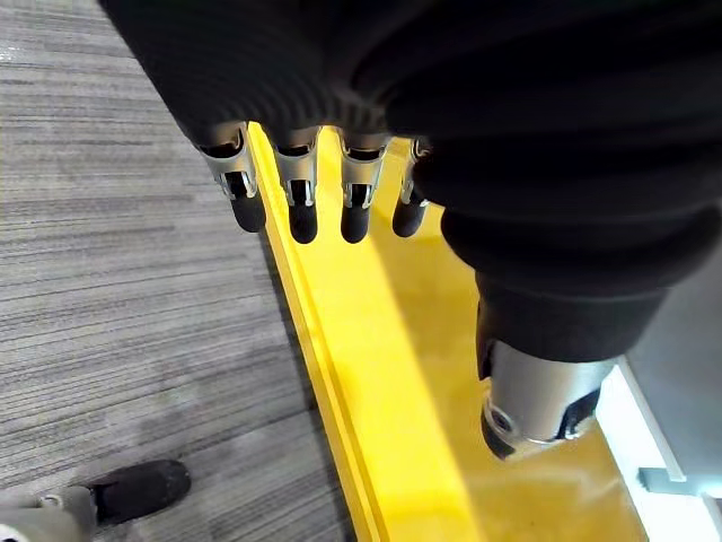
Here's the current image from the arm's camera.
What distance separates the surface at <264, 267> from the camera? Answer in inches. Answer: 25.6 inches
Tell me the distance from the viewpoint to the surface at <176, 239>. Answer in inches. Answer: 23.8 inches
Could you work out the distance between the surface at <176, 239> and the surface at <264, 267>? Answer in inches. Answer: 6.1 inches
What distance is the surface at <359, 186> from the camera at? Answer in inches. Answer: 5.8 inches
